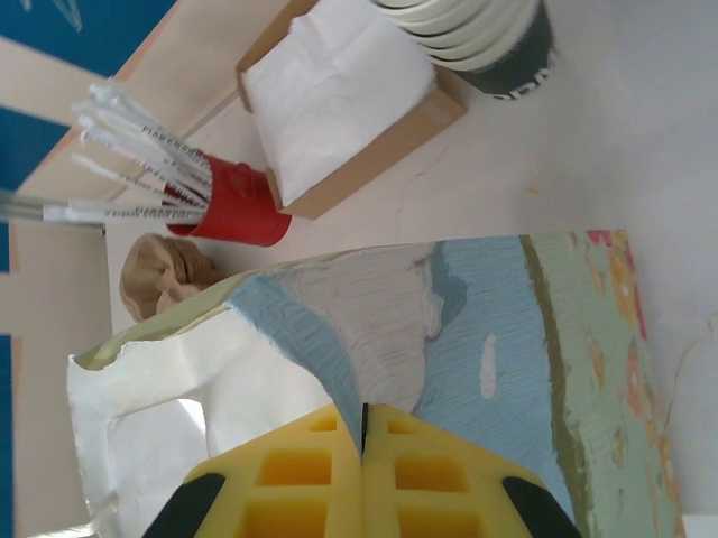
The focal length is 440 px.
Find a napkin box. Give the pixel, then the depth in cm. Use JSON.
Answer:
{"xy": [337, 101], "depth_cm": 44.3}

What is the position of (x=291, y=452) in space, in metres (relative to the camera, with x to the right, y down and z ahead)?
(-0.011, 0.030, 0.072)

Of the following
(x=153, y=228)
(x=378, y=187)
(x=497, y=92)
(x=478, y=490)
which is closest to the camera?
(x=478, y=490)

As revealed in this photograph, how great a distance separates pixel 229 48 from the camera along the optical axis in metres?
0.57

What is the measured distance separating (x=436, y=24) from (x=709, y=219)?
22.2 centimetres

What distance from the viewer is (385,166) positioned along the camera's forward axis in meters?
0.45

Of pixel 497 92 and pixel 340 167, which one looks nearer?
pixel 497 92

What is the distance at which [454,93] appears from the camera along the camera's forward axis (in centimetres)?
39.0

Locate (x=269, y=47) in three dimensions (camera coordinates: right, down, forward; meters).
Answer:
(-0.102, -0.260, 0.514)

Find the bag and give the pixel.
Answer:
[505, 336]

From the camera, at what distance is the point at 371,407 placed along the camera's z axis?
8.8 centimetres

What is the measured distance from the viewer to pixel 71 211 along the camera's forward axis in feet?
1.49

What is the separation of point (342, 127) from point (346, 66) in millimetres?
65

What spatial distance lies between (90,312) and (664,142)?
3.086ft

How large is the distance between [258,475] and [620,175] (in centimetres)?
35.0

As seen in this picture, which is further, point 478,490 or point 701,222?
point 701,222

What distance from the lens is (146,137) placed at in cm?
43.3

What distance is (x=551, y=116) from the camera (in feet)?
1.18

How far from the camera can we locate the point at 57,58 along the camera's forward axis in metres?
0.53
